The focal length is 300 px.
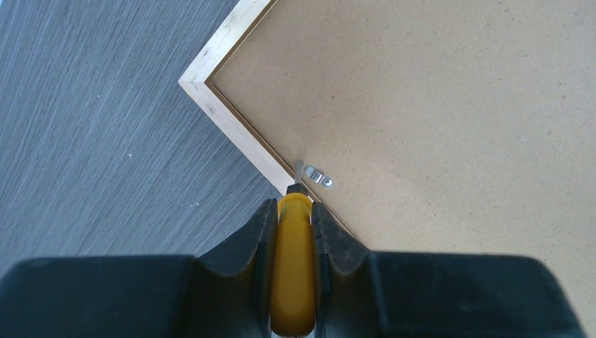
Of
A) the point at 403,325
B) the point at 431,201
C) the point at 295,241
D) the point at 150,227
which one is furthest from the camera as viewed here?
the point at 150,227

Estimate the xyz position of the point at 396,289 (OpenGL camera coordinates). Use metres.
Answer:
(0.013, -0.015, -0.039)

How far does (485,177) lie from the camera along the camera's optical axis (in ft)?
0.64

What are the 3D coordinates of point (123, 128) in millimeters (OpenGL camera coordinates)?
(-147, 36, -254)

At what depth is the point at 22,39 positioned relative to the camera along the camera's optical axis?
25.1 centimetres

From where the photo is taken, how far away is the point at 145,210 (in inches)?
10.82

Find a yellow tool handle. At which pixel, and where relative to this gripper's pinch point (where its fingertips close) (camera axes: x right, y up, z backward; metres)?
(294, 267), offset (0.001, -0.013, 0.052)

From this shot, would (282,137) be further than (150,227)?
No

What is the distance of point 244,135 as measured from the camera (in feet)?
0.72

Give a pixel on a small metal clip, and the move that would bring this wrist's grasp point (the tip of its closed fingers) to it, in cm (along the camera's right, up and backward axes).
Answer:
[318, 176], offset (1.7, 1.4, -7.0)

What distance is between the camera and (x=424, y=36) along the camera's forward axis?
0.587ft

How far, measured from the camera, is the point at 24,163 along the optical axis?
0.953 feet

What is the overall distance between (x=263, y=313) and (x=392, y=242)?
158 mm

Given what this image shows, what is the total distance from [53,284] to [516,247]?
245mm

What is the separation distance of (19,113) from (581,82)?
0.43m

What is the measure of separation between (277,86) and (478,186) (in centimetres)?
14.9

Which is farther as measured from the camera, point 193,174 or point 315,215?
point 193,174

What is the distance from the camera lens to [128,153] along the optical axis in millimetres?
260

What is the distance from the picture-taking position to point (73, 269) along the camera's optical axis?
33 millimetres
